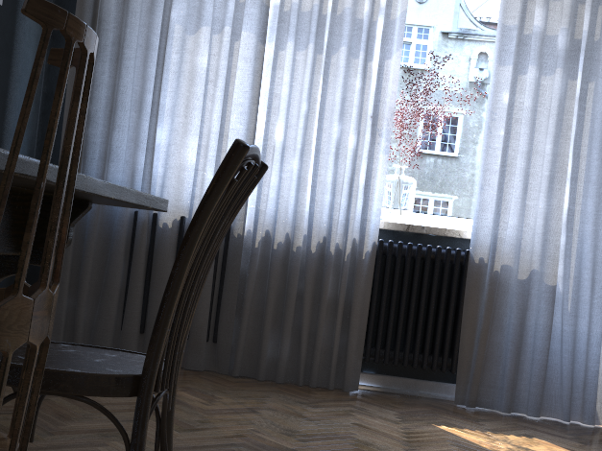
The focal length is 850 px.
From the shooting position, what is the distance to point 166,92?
420cm

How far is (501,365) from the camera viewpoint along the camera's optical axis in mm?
4002

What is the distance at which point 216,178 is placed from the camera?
1.38 metres

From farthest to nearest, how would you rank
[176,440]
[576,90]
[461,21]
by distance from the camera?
[461,21] → [576,90] → [176,440]

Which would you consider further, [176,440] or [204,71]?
[204,71]

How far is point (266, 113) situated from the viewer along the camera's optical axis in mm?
4087

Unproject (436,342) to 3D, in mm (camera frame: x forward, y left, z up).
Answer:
(4052, -645, -557)

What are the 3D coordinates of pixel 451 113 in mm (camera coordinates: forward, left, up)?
(4458, -779, 577)

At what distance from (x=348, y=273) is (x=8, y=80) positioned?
6.02ft

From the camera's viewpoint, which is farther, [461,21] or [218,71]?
[461,21]

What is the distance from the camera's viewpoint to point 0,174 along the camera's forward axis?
1.12 meters

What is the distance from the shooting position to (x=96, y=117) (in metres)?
4.22

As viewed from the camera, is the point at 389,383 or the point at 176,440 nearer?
the point at 176,440

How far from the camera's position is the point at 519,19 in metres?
4.03

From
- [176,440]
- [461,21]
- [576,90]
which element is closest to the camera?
[176,440]

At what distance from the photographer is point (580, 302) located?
3.98m

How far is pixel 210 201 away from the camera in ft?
4.55

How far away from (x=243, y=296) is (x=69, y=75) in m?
1.37

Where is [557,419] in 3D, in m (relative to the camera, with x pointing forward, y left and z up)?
(3.97, -1.20, -0.91)

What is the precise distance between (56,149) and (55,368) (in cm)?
317

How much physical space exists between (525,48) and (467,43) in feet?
1.65

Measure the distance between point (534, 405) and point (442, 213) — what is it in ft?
3.57

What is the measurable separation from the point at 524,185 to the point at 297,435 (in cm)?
176
